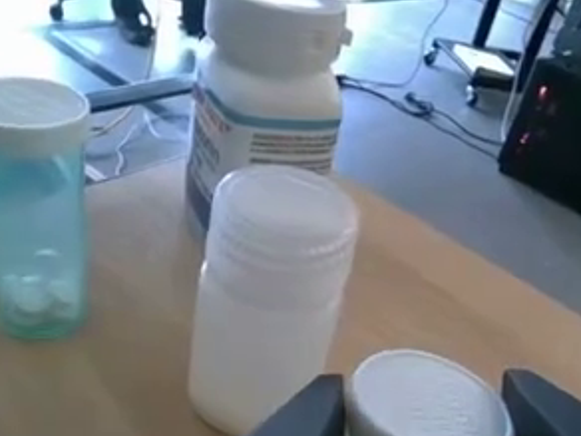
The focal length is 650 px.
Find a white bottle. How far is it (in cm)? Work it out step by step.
Location: (267, 90)
Endpoints: (193, 95), (341, 111)
Apparent span = sqrt((341 - 193)**2 + (111 - 95)**2) = 149 px
Real span ~ 4.5 cm
Distance = focal length * real span / apparent span = 650 * 4.5 / 149 = 19.6 cm
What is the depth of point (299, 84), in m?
0.185
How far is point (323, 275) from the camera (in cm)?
13.8
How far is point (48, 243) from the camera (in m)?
0.160
